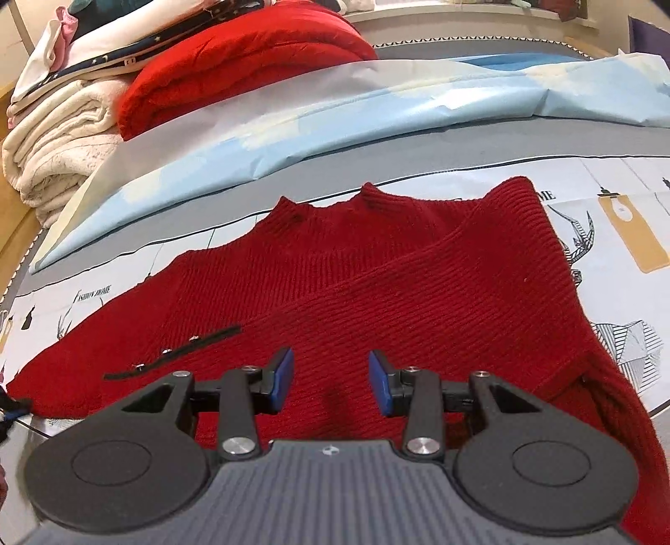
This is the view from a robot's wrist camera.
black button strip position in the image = column 176, row 352
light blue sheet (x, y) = column 377, row 101
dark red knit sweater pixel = column 377, row 285
